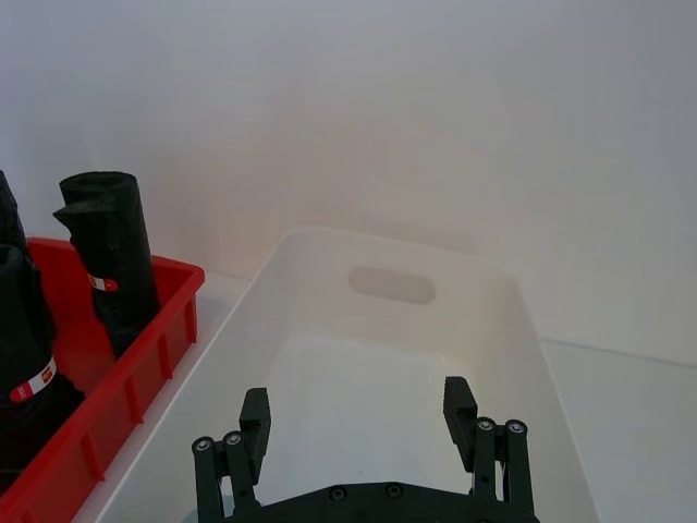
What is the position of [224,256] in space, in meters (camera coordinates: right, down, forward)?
(-0.137, -0.006, 0.481)

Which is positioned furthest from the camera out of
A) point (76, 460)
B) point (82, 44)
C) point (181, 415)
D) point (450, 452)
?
point (82, 44)

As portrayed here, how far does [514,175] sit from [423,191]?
81mm

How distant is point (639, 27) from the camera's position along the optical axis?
1.013ft

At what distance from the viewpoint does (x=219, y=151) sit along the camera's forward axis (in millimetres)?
419

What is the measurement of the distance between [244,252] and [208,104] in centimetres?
15.7

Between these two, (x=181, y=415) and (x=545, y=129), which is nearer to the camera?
(x=181, y=415)

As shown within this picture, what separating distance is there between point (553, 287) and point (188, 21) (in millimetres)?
417

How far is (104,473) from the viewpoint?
0.276 metres

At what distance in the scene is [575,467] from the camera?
0.639 ft

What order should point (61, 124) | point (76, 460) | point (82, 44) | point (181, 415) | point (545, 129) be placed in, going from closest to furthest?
point (181, 415), point (76, 460), point (545, 129), point (82, 44), point (61, 124)

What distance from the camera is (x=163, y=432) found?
192 millimetres

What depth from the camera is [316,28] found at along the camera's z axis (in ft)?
1.148

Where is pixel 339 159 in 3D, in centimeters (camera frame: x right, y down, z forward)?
(-0.7, -9.6, 40.1)

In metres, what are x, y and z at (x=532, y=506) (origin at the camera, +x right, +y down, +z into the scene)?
(0.050, 0.066, 0.115)

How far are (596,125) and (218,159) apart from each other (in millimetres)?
339

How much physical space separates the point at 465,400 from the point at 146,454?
0.133m

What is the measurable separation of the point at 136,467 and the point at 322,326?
0.241m

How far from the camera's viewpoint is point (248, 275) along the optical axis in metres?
0.488

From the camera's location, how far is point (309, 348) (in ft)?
1.288

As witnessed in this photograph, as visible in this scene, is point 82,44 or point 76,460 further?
point 82,44

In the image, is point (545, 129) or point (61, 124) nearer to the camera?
point (545, 129)

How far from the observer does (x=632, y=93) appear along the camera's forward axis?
0.329 meters
